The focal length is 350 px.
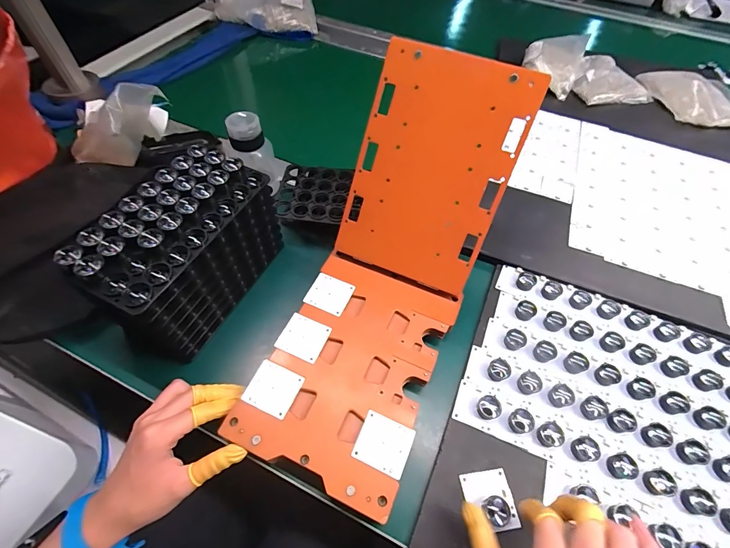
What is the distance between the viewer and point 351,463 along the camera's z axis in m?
0.317

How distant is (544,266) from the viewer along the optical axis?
47.3 centimetres

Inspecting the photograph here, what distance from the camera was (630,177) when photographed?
0.565 metres

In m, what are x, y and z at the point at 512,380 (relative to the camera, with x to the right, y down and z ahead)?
(0.165, 0.119, 0.391)

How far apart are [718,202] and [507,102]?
46.4cm

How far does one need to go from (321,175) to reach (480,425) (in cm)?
37.3

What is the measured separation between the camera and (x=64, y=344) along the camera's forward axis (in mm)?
390

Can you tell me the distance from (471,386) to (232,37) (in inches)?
34.22

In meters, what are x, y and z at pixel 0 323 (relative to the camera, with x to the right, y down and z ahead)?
(-0.423, 0.058, 0.406)

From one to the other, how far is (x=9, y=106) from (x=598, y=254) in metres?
0.812

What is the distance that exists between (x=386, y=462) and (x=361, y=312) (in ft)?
0.504

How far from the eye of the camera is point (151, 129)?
1.832 ft

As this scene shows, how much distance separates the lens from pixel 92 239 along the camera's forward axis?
31.4cm

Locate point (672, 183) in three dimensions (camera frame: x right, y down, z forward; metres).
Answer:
(0.489, -0.144, 0.558)

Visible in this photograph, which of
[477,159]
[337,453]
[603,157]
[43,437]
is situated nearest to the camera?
[337,453]

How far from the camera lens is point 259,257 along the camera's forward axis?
44.6 cm

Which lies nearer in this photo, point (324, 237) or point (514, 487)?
point (514, 487)

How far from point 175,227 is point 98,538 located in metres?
0.273

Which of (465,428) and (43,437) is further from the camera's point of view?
(43,437)

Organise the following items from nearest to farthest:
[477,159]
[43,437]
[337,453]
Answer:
[337,453] < [477,159] < [43,437]

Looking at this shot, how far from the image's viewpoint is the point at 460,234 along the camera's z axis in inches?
15.10

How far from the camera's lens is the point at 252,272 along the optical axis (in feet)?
1.469

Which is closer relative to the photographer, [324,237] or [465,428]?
[465,428]
